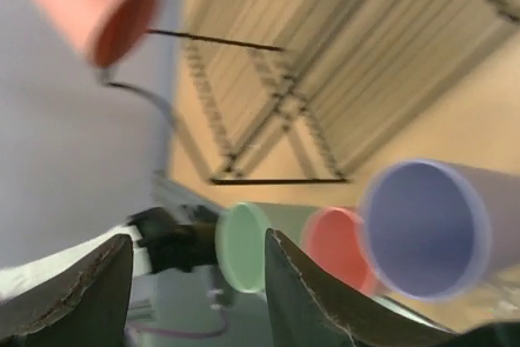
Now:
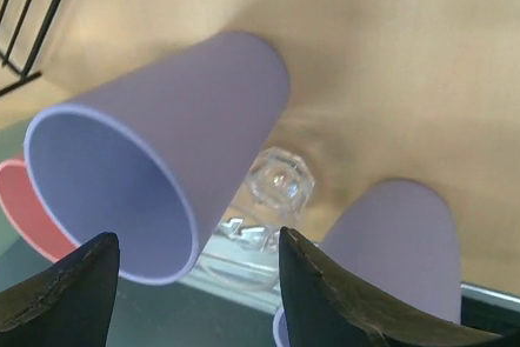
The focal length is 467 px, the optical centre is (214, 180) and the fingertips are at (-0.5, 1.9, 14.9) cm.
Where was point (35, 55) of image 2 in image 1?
[354, 168]
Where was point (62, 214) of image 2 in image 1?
[380, 252]
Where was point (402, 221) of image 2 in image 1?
out of view
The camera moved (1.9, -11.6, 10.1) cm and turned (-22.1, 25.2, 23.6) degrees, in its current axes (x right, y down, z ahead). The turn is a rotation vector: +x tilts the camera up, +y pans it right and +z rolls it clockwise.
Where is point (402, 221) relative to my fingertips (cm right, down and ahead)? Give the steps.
Same point in image 1: out of view, so can't triangulate
Depth ≈ 22.3 cm
Right of the camera = (x - centre x) · depth / focal length = (402 - 214) · 22.3 / 467 = 9.0 cm
Down from the camera = (y - centre y) · depth / focal length = (221 - 180) · 22.3 / 467 = 2.0 cm
From the fingertips = (right, down, depth) - fingertips = (9.0, 2.0, 22.3) - (-0.5, 1.9, 14.9) = (9.5, 0.1, 7.4) cm
Between the fingers? no
